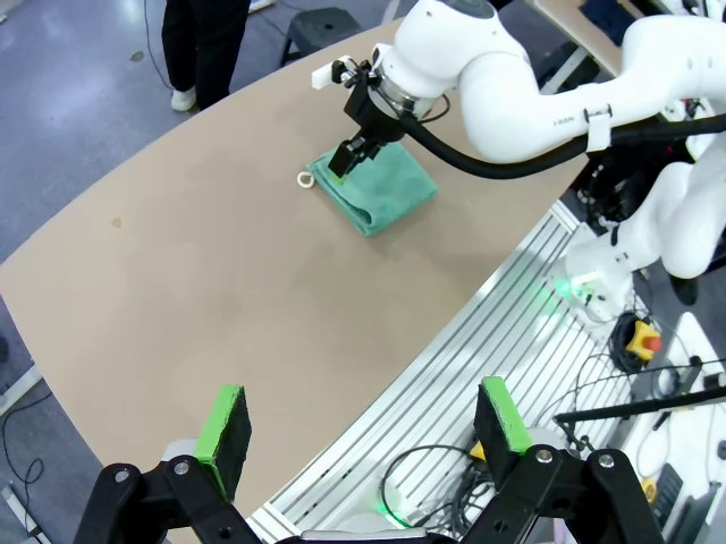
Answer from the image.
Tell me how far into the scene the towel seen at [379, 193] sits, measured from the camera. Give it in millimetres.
716mm
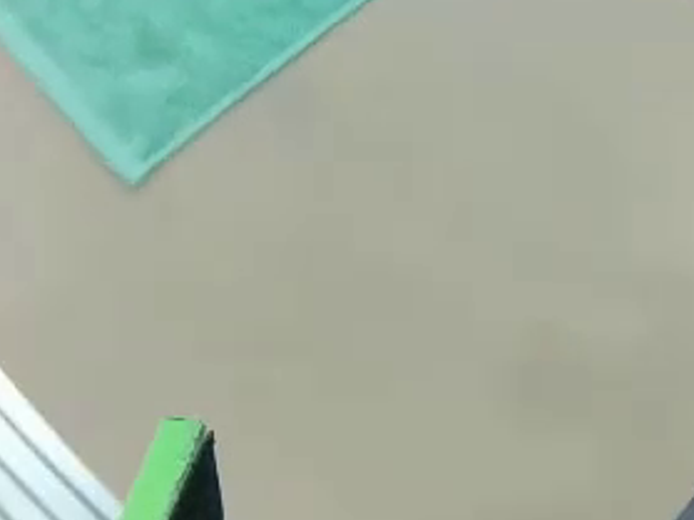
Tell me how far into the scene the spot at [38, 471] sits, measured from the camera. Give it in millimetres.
694mm
